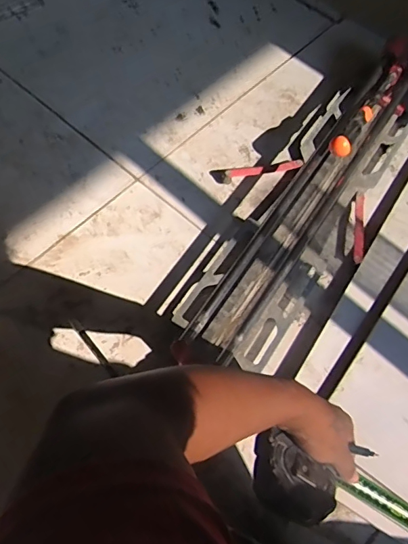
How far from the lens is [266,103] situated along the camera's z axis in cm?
93.5

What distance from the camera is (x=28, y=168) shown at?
82.8 centimetres

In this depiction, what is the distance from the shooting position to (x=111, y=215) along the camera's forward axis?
787 millimetres

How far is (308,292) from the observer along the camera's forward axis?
2.325ft

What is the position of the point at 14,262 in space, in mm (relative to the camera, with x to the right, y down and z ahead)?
(-300, -15, 741)

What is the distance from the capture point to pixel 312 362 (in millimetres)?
650

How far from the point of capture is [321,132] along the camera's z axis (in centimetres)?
89.5

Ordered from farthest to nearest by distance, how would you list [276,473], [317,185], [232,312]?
[317,185]
[232,312]
[276,473]

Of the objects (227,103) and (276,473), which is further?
(227,103)

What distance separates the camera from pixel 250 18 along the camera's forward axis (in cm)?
107.0

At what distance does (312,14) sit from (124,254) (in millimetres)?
778

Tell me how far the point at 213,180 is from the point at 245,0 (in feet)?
1.829

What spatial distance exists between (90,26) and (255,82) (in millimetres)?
388

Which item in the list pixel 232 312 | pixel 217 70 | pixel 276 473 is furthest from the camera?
pixel 217 70

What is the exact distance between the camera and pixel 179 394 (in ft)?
0.985

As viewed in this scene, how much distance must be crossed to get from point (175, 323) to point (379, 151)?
1.730 feet

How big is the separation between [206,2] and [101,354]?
0.868 m

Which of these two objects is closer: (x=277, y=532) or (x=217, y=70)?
(x=277, y=532)

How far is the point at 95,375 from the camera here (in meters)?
0.661

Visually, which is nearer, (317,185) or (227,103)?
(317,185)

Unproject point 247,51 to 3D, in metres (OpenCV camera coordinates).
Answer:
(0.096, -0.481, 1.016)

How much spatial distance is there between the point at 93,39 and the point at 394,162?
0.680 meters

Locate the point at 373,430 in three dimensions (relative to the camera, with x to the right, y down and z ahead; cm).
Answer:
(22.0, 20.6, 59.2)
